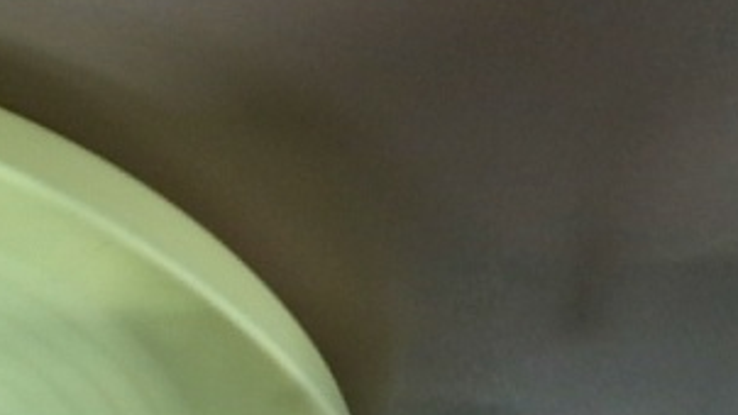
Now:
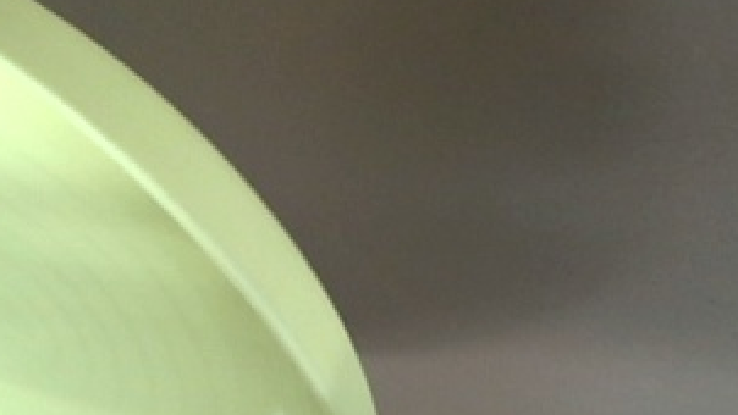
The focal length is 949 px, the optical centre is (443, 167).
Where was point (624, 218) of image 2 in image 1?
out of view
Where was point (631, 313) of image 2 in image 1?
out of view
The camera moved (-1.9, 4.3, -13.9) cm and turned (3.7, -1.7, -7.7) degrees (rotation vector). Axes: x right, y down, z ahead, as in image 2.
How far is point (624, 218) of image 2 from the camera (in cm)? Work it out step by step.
Same point in image 1: out of view, so can't triangulate
Depth ≈ 29.9 cm
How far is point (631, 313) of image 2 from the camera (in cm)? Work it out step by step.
Same point in image 1: out of view, so can't triangulate
Depth ≈ 31.7 cm
